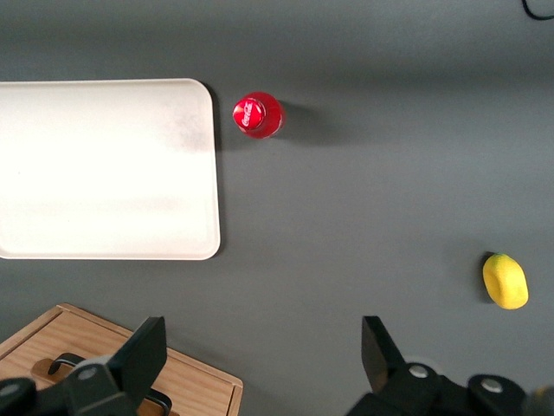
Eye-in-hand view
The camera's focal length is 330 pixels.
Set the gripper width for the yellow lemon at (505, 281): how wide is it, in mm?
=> 59 mm.
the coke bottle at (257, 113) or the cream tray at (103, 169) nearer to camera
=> The coke bottle.
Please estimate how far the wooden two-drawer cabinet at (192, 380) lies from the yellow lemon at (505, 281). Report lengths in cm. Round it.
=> 49 cm.
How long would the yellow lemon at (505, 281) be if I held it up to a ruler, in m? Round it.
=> 0.08 m.
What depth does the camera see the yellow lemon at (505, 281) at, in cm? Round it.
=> 46 cm.
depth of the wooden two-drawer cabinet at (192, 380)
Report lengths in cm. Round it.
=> 52 cm.
